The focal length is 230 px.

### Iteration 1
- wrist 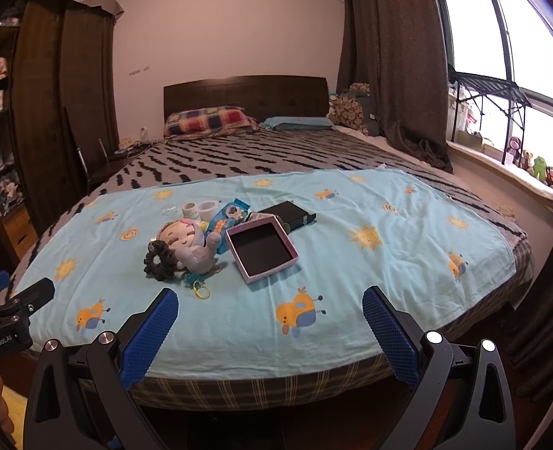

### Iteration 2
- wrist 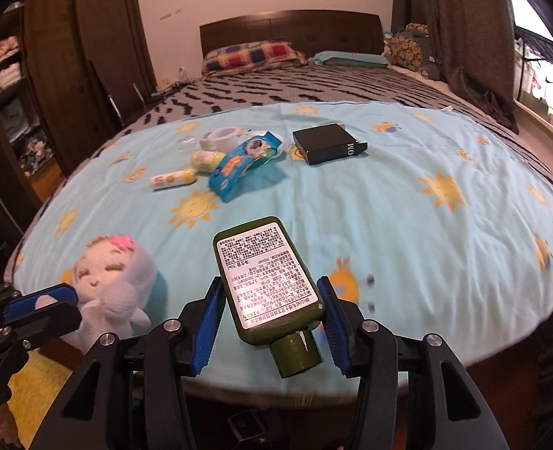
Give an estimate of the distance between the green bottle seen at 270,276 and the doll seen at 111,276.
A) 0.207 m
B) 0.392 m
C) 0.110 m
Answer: C
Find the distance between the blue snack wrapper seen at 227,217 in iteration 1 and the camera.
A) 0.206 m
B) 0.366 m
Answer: B
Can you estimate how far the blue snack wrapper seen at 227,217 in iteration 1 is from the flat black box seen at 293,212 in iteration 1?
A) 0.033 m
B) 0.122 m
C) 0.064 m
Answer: B
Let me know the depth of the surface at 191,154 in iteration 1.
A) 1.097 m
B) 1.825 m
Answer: A
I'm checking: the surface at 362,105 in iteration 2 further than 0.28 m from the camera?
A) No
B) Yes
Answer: B
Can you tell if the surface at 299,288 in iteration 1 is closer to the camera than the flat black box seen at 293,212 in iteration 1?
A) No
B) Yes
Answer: B
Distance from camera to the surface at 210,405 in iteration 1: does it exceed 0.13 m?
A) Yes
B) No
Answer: A
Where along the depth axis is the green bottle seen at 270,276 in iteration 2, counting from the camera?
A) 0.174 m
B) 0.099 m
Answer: B
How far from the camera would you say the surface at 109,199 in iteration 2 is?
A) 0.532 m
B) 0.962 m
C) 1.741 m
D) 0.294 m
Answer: D
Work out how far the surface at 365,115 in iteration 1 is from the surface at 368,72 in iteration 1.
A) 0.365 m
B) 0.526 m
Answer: A
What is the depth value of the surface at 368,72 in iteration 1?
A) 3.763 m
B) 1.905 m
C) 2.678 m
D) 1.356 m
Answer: D
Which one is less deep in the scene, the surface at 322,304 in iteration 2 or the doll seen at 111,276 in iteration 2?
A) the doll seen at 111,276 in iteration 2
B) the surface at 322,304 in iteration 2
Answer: B
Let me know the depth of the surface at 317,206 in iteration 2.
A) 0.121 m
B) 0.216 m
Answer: B
